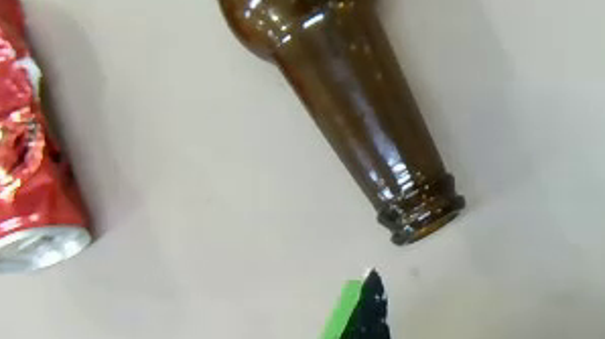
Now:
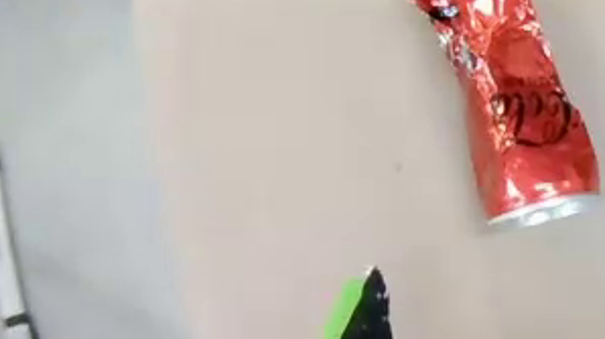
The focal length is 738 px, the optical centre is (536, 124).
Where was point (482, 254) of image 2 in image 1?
[41, 294]
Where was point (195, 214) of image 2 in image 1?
out of view
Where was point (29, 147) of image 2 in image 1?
out of view
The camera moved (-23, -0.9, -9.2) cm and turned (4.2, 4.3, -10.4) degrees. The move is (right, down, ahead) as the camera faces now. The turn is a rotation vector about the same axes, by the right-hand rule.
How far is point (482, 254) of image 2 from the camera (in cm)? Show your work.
In image 1: (41, 294)
Lens distortion: too large to triangulate
Estimated depth ≈ 34.5 cm
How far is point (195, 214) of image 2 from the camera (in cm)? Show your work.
In image 1: out of view, so can't triangulate
Estimated depth ≈ 35.9 cm
